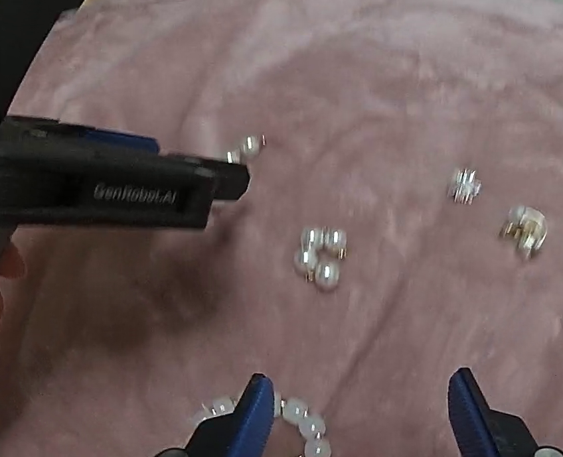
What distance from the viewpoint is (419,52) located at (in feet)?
1.074

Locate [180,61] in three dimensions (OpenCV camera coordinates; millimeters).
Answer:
(-89, -140, 316)

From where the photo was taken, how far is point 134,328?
0.609 feet

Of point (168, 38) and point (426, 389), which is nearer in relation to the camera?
point (426, 389)

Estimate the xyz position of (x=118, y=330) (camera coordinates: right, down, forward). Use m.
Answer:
(-0.082, 0.047, 0.186)

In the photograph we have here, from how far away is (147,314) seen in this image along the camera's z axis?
0.624 feet

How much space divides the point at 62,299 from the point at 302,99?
0.665 ft

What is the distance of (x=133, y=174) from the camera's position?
11.9cm

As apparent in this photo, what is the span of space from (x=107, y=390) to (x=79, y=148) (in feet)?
0.379

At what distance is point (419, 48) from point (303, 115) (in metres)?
0.155

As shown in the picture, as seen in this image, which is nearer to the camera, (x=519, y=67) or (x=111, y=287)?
(x=111, y=287)

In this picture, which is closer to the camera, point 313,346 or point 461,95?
point 313,346

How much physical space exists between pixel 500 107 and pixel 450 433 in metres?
0.250

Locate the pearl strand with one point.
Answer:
(247,149)

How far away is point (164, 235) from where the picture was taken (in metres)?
0.219

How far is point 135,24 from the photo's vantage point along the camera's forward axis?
0.570m

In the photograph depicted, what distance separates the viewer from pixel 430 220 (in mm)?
217

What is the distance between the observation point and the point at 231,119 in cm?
27.3
